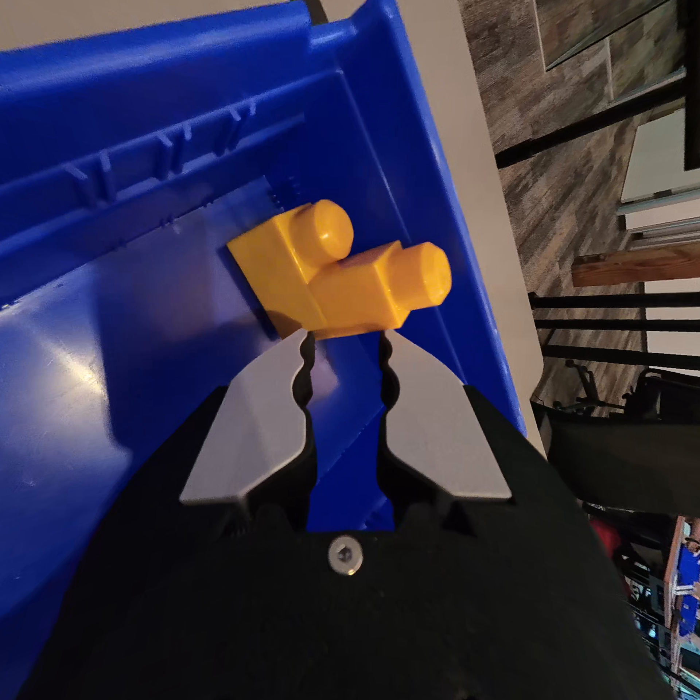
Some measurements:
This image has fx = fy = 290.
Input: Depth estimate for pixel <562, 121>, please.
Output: About 2026 mm
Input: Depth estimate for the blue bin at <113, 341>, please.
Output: About 136 mm
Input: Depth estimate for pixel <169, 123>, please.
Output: About 78 mm
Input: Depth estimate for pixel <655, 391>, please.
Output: About 2124 mm
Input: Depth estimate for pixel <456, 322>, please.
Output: About 155 mm
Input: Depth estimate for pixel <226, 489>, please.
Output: About 64 mm
